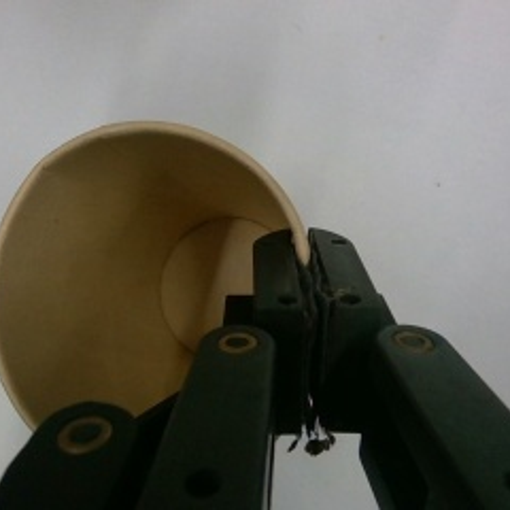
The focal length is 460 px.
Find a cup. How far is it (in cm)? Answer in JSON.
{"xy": [124, 277], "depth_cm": 16.5}
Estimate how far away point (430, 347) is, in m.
0.07
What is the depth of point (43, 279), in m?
0.12
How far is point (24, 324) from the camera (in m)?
0.11
